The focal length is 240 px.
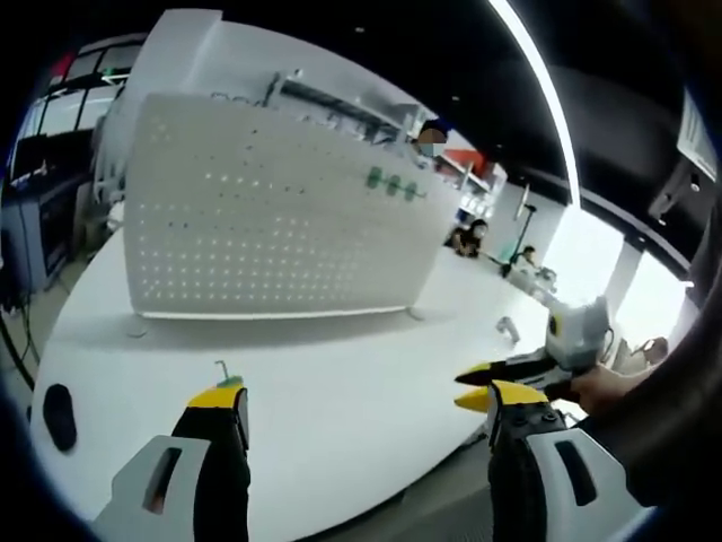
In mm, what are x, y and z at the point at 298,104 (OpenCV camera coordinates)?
(-741, -1909, 2096)

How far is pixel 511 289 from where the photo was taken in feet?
5.076

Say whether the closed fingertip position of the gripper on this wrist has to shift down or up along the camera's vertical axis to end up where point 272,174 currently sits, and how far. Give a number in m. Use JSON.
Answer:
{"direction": "up", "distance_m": 0.206}

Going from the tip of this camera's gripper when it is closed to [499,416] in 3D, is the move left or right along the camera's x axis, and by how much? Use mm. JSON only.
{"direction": "right", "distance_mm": 60}

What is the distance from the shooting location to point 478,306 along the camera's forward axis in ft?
3.131

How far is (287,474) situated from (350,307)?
0.410 m

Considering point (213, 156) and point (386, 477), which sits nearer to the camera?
point (386, 477)

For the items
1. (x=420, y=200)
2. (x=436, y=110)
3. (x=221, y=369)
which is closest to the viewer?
(x=221, y=369)

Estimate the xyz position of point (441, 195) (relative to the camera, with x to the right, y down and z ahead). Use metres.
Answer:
(0.189, -0.198, 0.548)

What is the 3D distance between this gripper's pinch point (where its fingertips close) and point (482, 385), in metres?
0.211

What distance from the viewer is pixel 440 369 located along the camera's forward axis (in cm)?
48.8

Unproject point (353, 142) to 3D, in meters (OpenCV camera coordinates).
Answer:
(-0.019, -0.228, 0.365)

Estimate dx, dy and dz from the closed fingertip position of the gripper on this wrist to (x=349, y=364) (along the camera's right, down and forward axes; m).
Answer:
(-0.027, 0.111, 0.296)

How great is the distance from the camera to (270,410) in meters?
0.275

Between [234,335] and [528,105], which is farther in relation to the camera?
[528,105]

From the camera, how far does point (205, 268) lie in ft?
1.099

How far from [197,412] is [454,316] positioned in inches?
31.50

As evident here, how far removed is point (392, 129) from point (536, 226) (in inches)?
158.43

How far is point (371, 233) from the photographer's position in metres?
0.490

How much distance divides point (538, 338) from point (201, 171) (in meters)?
1.273

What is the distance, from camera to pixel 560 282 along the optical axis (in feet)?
12.545

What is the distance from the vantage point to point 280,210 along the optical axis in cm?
36.4

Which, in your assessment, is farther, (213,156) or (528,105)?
(528,105)

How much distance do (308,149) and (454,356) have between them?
55.5 centimetres

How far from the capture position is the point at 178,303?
12.95 inches

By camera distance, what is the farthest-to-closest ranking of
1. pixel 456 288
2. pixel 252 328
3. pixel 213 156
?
pixel 456 288, pixel 252 328, pixel 213 156
